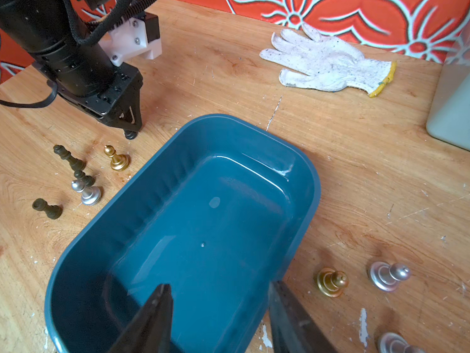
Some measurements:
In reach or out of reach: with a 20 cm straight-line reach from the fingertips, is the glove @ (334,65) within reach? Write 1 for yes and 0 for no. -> 0
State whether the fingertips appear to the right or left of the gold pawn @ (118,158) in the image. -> Right
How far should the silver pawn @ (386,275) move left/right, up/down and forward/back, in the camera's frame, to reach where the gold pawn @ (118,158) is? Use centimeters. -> 30.7 cm left, then 11.0 cm up, then 10.8 cm forward
